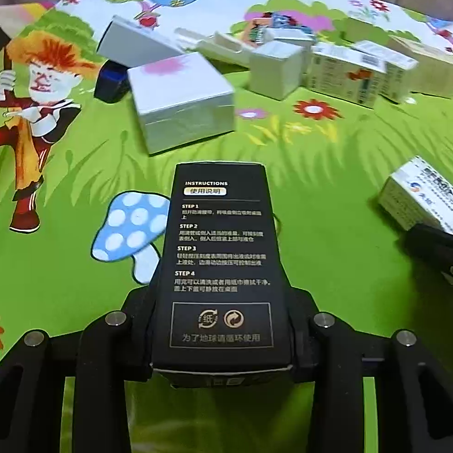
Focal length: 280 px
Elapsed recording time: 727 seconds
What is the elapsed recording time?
The elapsed recording time is 727 seconds.
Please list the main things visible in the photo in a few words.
Boxes, a patterned cloth, and gripper jaws.
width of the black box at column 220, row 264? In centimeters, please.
about 4.0 centimetres
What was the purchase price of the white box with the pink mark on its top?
The price of that box cannot be determined from the photo.
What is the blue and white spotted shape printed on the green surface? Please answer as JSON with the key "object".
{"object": "mushroom"}
